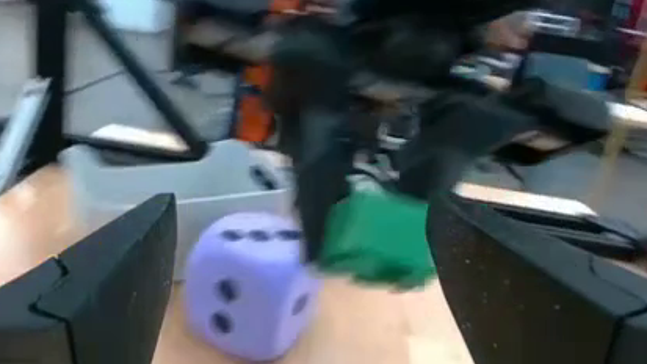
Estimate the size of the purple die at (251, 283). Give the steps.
Physical size ≈ 10.2 cm
Edges: (251, 214), (251, 360)
Size in pixels = 360 − 214 = 146 px
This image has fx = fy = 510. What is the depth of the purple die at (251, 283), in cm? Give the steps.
Distance from the camera = focal length × physical size / size in pixels = 510 × 10.2 / 146 = 35.6 cm
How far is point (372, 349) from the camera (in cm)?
38.6
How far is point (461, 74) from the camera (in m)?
0.212
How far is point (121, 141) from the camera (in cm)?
68.9
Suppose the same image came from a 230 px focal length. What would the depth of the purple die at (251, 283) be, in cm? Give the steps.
Distance from the camera = focal length × physical size / size in pixels = 230 × 10.2 / 146 = 16.1 cm
